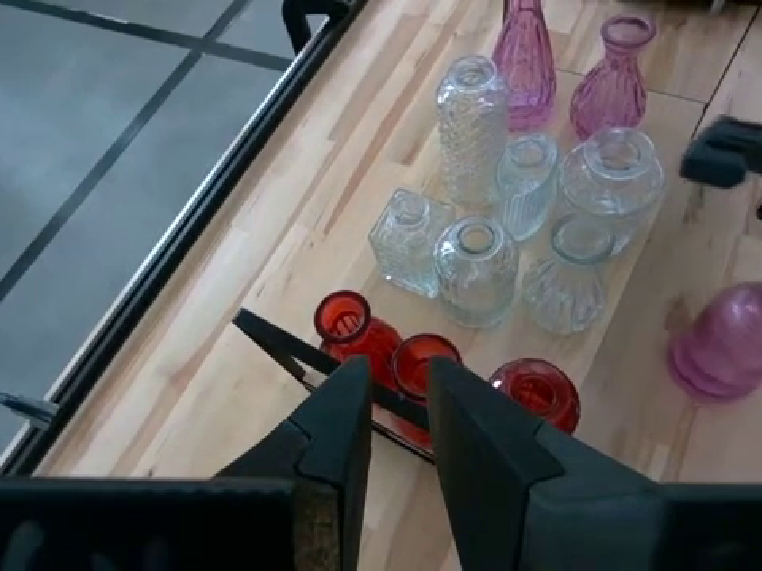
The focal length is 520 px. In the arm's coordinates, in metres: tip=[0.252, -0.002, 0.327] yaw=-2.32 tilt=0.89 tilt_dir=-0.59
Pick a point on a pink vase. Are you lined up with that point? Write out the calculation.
Pink vase: at (748, 338)
Going straight down, the gripper lands at: (459, 528)
Offset right in the picture ≈ 0.197 m
Offset up in the picture ≈ 0.098 m
Picture right, in the arm's axes = (cos(yaw), sin(yaw)) = (cos(-2.32), sin(-2.32)) = (-0.681, -0.732)
Picture up, in the arm's axes = (-sin(yaw), cos(yaw)) = (0.732, -0.681)
Move = offset right × picture right + offset up × picture up = 0.197 × (-0.681, -0.732) + 0.098 × (0.732, -0.681) = (-0.062, -0.211) m
New position = tip + move = (0.252, -0.002) + (-0.062, -0.211) = (0.190, -0.213) m
Length of the move = √((-0.062)² + (-0.211)²) = 0.220 m
Lined up (within 0.02 m)? 0.220 ≥ 0.02, so no
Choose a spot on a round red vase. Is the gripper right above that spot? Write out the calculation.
Round red vase: at (410, 362)
Going straight down, the gripper lands at: (459, 528)
Offset right in the picture ≈ -0.017 m
Offset up in the picture ≈ 0.083 m
Picture right, in the arm's axes = (cos(yaw), sin(yaw)) = (cos(-2.32), sin(-2.32)) = (-0.681, -0.732)
Picture up, in the arm's axes = (-sin(yaw), cos(yaw)) = (0.732, -0.681)
Move = offset right × picture right + offset up × picture up = -0.017 × (-0.681, -0.732) + 0.083 × (0.732, -0.681) = (0.072, -0.044) m
New position = tip + move = (0.252, -0.002) + (0.072, -0.044) = (0.324, -0.046) m
Length of the move = √(0.072² + (-0.044)²) = 0.084 m
Lined up (within 0.02 m)? 0.084 ≥ 0.02, so no
